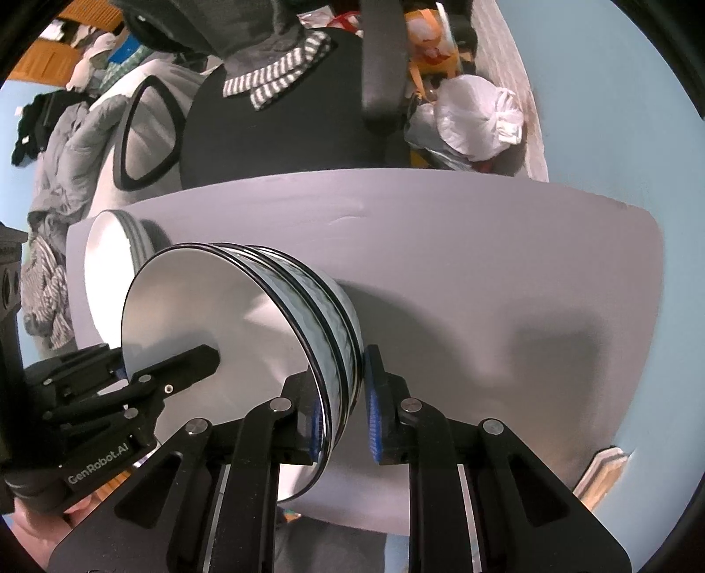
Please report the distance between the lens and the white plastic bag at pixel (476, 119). 414 mm
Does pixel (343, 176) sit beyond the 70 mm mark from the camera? yes
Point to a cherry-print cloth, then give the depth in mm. not in the image
